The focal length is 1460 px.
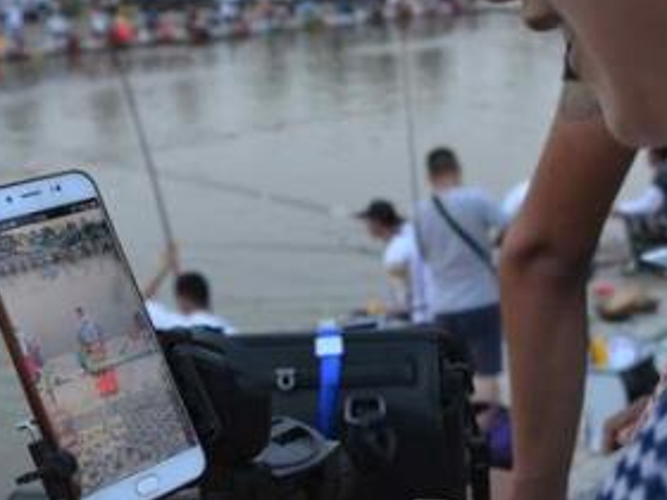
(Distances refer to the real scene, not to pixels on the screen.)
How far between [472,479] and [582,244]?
360 mm

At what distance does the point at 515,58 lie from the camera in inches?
1328

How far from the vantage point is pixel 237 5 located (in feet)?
178

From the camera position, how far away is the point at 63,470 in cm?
122

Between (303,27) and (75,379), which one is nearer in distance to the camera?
(75,379)

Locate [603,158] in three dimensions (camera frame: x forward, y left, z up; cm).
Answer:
(191, -35, 12)

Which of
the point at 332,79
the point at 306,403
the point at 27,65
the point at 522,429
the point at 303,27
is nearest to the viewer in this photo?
the point at 306,403

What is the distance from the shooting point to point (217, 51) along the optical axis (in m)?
41.1

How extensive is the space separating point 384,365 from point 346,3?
2110 inches

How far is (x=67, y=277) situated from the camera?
1.33 metres

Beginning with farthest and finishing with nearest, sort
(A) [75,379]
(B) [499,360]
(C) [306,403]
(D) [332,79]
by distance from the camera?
1. (D) [332,79]
2. (B) [499,360]
3. (C) [306,403]
4. (A) [75,379]

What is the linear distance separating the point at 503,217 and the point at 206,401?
7637mm

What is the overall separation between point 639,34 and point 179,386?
67cm

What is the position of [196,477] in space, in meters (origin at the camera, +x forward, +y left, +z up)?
(1.32, 0.12, -0.20)

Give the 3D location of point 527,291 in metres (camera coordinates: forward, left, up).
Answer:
(2.02, -0.26, -0.06)

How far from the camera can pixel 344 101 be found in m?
26.7

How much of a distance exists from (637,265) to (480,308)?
3911 mm

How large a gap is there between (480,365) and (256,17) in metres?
42.5

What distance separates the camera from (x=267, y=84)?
30.6 m

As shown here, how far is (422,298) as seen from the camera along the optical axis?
8.65 metres

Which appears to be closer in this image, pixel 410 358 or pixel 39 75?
pixel 410 358

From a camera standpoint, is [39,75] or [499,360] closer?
[499,360]

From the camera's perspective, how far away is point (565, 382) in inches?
79.5
